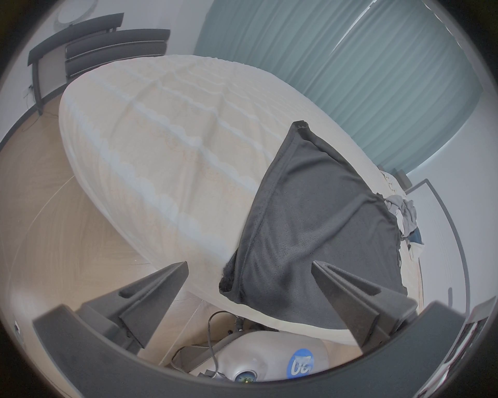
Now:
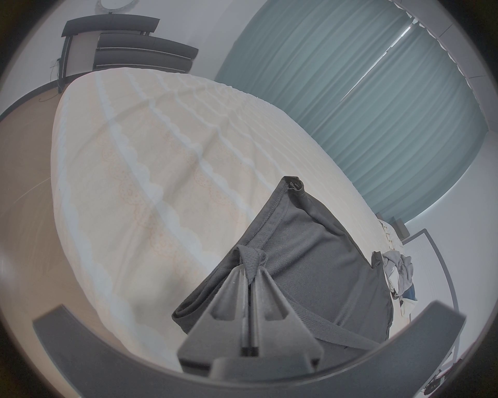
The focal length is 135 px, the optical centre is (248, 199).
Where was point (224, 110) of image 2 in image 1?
[219, 80]
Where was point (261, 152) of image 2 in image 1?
[261, 110]
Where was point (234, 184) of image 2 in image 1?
[248, 133]
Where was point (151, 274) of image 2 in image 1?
[208, 192]
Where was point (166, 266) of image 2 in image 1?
[218, 186]
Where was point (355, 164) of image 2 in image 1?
[351, 118]
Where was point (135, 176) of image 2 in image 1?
[174, 133]
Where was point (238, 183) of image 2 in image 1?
[251, 132]
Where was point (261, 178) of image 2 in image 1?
[267, 129]
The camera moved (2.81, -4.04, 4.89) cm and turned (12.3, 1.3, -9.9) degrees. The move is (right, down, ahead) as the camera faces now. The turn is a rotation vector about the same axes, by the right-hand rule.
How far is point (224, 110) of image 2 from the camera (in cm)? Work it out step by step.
Match in image 1: (219, 80)
Lens distortion: too large to triangulate
Depth by eye ≈ 31.2 cm
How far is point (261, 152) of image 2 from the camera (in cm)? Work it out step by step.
Match in image 1: (261, 110)
Lens distortion: too large to triangulate
Depth by eye ≈ 27.4 cm
